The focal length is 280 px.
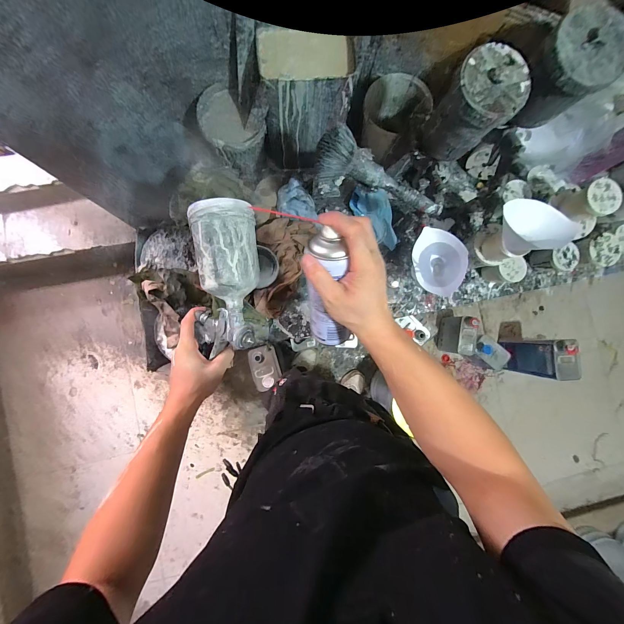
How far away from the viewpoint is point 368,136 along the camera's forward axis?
0.593 metres

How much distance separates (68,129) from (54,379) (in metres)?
1.200

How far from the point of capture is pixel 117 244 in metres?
1.179

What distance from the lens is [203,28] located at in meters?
0.453

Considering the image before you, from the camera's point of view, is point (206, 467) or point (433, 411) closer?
point (433, 411)

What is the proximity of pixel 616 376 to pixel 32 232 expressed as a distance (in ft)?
8.530

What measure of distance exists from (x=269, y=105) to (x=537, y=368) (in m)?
1.308

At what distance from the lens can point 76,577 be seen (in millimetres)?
290

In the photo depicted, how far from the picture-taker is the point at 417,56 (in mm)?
519

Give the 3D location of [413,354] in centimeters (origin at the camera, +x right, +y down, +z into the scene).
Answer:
(12.1, 5.1, 33.2)

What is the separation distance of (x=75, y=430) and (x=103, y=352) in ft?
1.233

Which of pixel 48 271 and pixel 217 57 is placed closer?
pixel 217 57

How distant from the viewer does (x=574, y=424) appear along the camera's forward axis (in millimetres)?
1258

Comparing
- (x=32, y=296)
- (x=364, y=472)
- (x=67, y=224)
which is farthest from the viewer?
(x=32, y=296)

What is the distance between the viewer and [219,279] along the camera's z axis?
370 millimetres

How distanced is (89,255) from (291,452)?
1.377 meters

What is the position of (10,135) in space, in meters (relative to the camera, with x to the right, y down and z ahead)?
(-0.622, -0.365, 0.572)

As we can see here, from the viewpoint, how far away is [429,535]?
0.226 m

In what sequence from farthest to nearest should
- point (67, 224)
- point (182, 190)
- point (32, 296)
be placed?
point (32, 296)
point (67, 224)
point (182, 190)

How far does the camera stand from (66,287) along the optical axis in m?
1.301

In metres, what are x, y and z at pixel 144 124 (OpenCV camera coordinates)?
(-0.368, -0.412, 0.609)

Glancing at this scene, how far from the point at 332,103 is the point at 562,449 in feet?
5.546
